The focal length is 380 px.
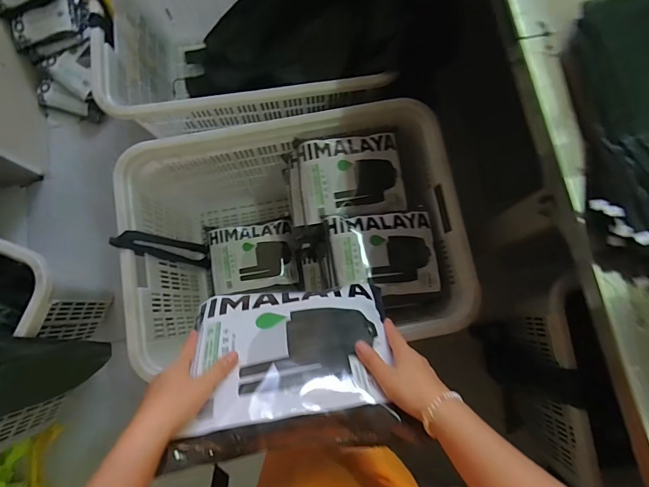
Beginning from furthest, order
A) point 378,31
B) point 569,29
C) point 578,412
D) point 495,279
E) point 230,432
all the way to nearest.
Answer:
point 495,279, point 378,31, point 578,412, point 569,29, point 230,432

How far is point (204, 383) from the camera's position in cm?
42.9

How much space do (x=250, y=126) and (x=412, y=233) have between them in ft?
1.65

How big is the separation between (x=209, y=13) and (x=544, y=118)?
122.6 centimetres

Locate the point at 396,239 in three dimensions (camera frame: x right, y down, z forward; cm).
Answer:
(17.4, -1.0, 92.4)

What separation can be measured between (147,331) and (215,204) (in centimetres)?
53.4

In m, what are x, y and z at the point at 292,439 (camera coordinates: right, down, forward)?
(-0.035, 0.214, 0.415)

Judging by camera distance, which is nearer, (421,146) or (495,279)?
(421,146)

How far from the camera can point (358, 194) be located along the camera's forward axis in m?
0.97

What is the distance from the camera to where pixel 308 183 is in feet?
3.17

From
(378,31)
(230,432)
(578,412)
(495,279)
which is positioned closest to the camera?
(230,432)

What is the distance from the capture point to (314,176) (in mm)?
954

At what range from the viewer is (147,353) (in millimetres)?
868

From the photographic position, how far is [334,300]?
1.754ft

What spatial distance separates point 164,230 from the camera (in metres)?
1.08

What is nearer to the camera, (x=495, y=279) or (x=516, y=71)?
(x=516, y=71)

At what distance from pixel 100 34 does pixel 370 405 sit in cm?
111.4

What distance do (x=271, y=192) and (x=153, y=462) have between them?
1013 millimetres

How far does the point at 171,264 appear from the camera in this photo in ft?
3.59

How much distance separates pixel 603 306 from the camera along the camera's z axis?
457 millimetres

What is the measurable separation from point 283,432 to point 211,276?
0.85 metres

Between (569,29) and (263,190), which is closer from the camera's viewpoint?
(569,29)

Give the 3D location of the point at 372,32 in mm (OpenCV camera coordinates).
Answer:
(128, -563, 1011)
